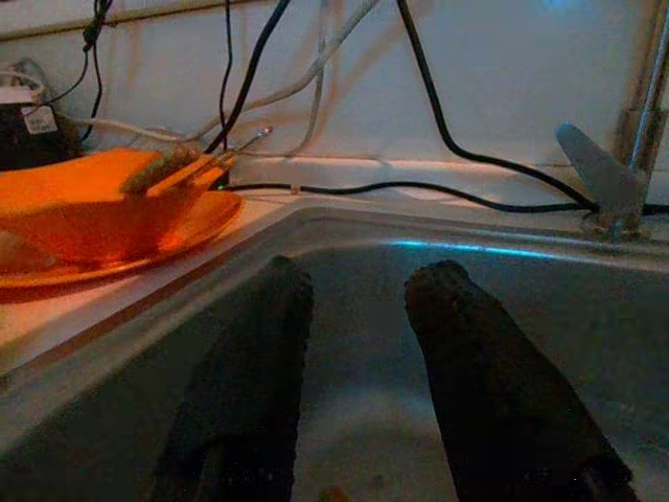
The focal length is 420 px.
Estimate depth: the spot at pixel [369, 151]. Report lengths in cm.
41.6 cm
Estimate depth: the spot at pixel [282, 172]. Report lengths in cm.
45.7 cm
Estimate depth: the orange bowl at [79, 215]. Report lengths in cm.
24.0 cm
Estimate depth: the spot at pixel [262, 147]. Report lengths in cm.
46.3 cm
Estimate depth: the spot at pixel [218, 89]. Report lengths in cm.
44.9 cm
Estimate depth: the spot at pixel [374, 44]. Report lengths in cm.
36.4 cm
